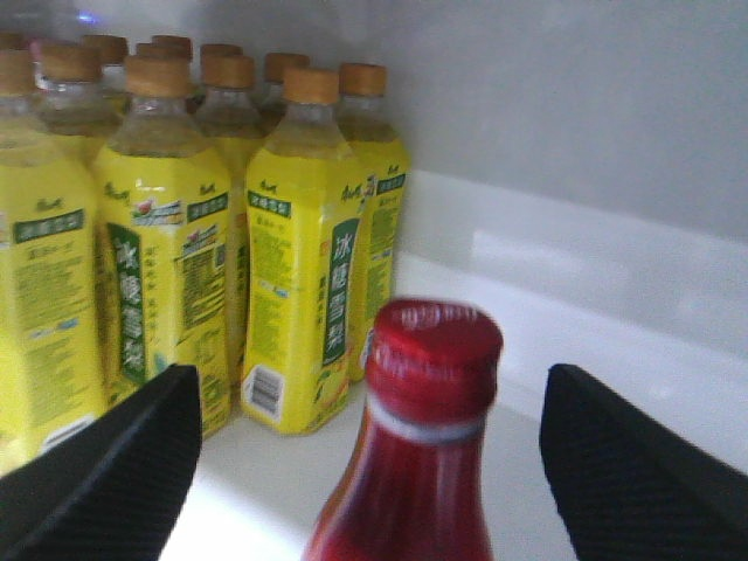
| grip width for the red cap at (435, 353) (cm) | 2.6 |
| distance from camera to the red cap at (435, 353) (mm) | 114 |
